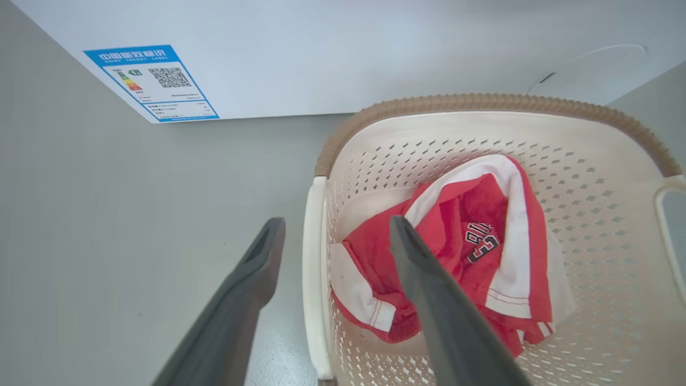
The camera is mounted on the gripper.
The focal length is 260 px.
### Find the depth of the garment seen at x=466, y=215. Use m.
Around 0.265 m.

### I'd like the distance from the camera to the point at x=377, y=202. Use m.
Around 0.301 m.

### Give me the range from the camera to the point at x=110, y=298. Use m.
Around 0.278 m.

